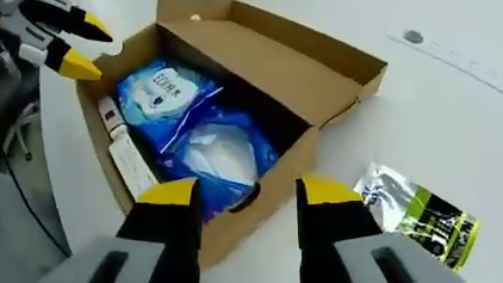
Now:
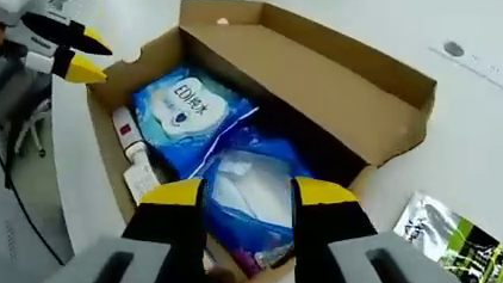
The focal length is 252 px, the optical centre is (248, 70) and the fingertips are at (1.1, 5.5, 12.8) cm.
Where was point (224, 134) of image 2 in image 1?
[194, 110]
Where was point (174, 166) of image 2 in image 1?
[152, 139]
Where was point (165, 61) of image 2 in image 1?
[144, 54]
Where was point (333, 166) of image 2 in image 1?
[286, 133]
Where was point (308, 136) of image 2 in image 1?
[264, 109]
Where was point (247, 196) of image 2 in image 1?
[212, 160]
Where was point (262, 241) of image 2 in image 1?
[225, 197]
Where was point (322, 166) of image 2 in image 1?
[276, 133]
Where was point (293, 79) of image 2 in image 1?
[254, 63]
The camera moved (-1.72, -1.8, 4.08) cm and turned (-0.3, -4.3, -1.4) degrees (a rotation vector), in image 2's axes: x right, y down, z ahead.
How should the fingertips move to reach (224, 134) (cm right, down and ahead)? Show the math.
Same point in image 1: (194, 110)
Lens distortion: small
With the camera's turn undone = (194, 110) rotated by (0.3, 4.3, 1.4) degrees = (213, 107)
Disparity in y = 107 - 134 = -27 px
Pixels from centre = 107 - 70 = 37 px
Depth = (focal length * move down - pixels from centre * move ahead) / disparity = (252 * (-1.8) - 37 * 4.08) / (-27) = (-453.6 - 150.96) / (-27) = -604.56 / (-27) = 22.4 cm
Right of the camera ~ -2.1 cm
Down from the camera ~ 5.9 cm
Offset = (right, down, depth) - fingertips = (-2.1, 5.9, 22.4) - (1.1, 5.5, 12.8) = (-3.2, 0.4, 9.6) cm
Between the fingers? no
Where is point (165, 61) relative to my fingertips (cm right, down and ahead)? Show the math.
Same point in image 1: (144, 54)
Lens distortion: too large to triangulate
Depth by eye ~ 33.6 cm
Right of the camera ~ -11.5 cm
Down from the camera ~ -1.2 cm
Offset = (right, down, depth) - fingertips = (-11.5, -1.2, 33.6) - (1.1, 5.5, 12.8) = (-12.6, -6.7, 20.8) cm
Between the fingers? no
